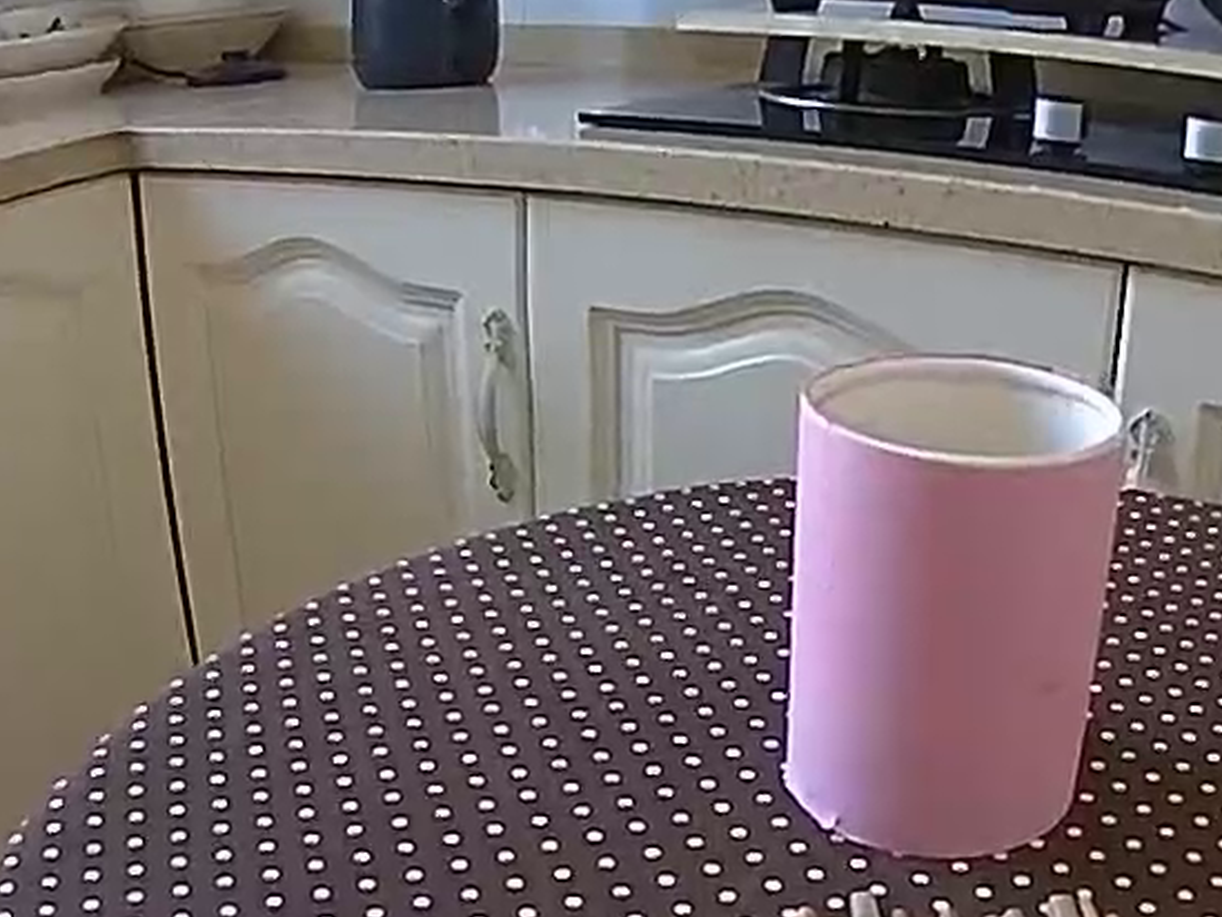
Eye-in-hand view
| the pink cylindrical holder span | 13 centimetres |
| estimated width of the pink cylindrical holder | 8 centimetres |
